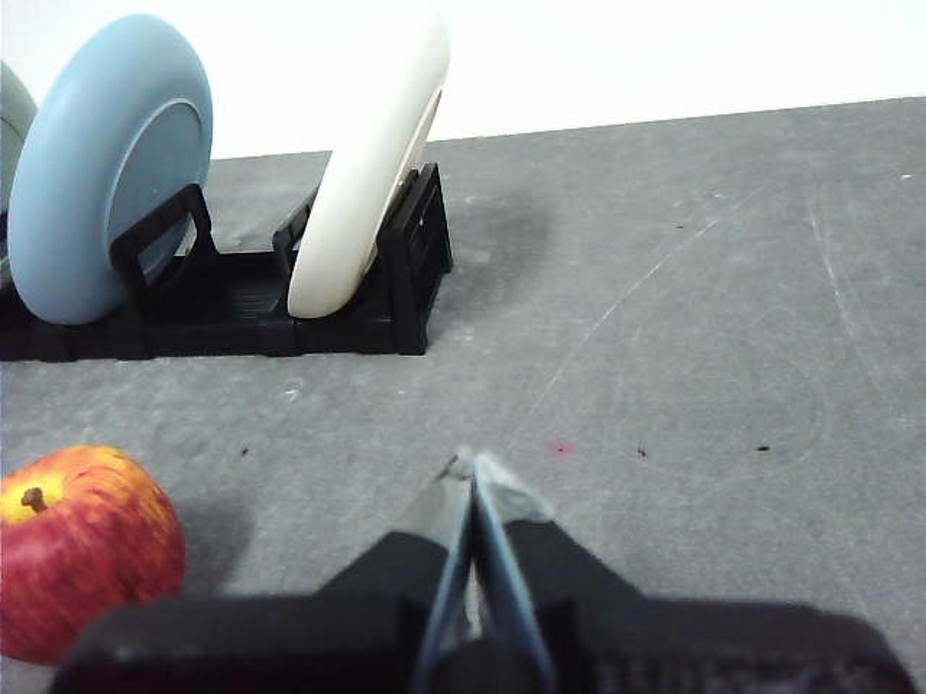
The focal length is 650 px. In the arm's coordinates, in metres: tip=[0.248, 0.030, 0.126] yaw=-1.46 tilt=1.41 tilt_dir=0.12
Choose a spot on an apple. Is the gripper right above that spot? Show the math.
Apple: at (81, 542)
Going straight down, the gripper lands: below the picture
Offset right in the picture ~ -0.130 m
Offset up in the picture ~ 0.048 m
Picture right, in the arm's axes = (cos(yaw), sin(yaw)) = (cos(-1.46), sin(-1.46)) = (0.111, -0.994)
Picture up, in the arm's axes = (-sin(yaw), cos(yaw)) = (0.994, 0.111)
Move = offset right * picture right + offset up * picture up = -0.130 * (0.111, -0.994) + 0.048 * (0.994, 0.111) = (0.033, 0.135) m
Goal = tip + move = (0.248, 0.030) + (0.033, 0.135) = (0.281, 0.165) m
Distance to move = sqrt(0.033**2 + 0.135**2) = 0.139 m
Lined up (within 0.02 m)? 0.139 >= 0.02, so no
